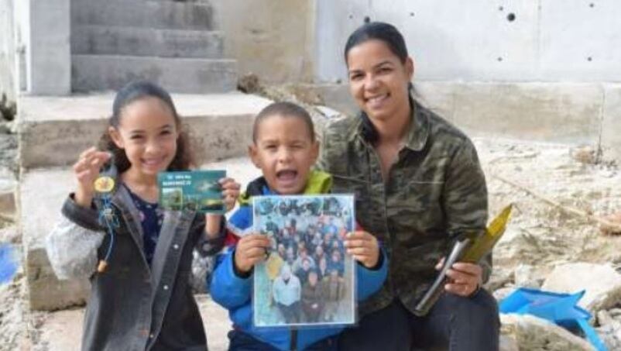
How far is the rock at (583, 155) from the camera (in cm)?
525.4
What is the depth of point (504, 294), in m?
3.430
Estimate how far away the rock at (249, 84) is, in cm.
559.0
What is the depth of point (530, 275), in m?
3.600
